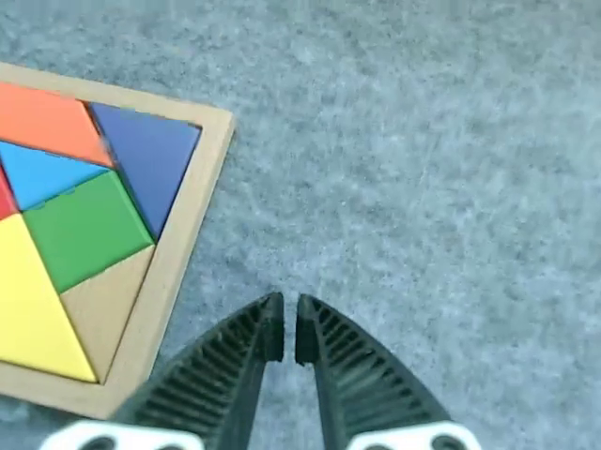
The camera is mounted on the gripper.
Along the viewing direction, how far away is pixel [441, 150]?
17.9 centimetres.
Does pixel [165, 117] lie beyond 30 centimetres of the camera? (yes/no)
No.
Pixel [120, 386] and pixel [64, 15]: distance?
16.7 centimetres.
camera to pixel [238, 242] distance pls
16.1 centimetres.
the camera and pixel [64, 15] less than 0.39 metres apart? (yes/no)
Yes.
